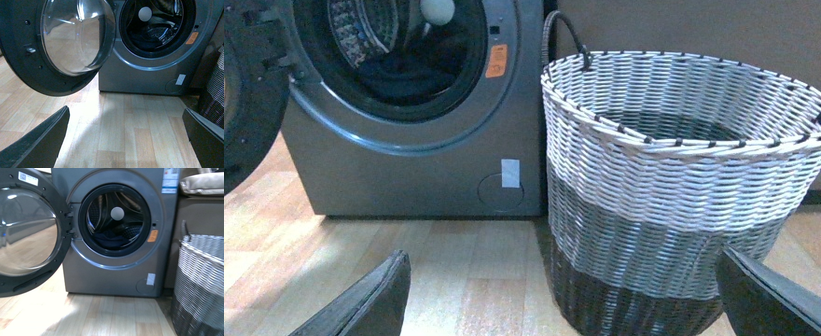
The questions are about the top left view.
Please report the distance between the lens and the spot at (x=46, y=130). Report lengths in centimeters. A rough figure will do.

About 7 cm.

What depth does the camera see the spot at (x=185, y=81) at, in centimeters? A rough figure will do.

About 90 cm from the camera.

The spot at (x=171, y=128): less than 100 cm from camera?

yep

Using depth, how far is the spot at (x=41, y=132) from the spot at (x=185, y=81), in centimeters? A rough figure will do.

About 98 cm, straight-line.

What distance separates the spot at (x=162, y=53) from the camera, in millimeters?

I'd say 813 mm.

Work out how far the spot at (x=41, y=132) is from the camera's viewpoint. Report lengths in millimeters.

73 mm from the camera.

